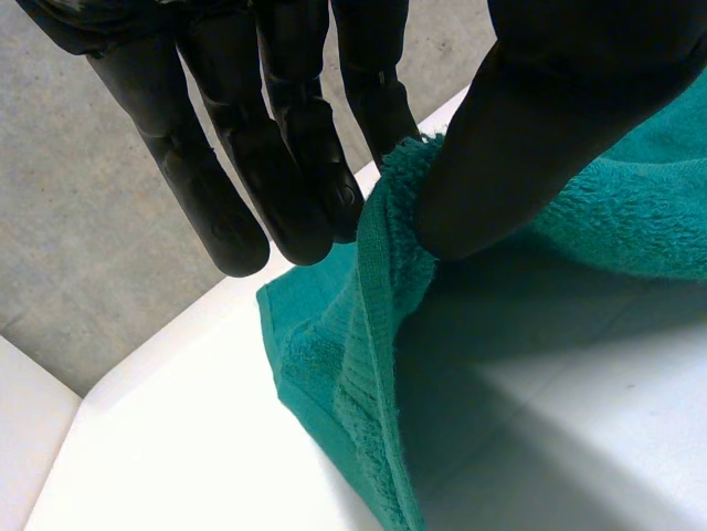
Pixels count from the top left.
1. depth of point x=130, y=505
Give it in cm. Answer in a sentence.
Point x=130, y=505 sits 31.0 centimeters from the camera.
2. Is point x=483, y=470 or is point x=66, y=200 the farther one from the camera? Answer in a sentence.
Measured from the camera, the farther of point x=483, y=470 and point x=66, y=200 is point x=66, y=200.
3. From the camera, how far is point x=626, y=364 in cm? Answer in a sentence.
Relative to the camera, point x=626, y=364 sits at a depth of 17.0 centimeters.
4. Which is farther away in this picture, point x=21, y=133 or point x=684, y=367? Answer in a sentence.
As for point x=21, y=133 and point x=684, y=367, the farther away is point x=21, y=133.
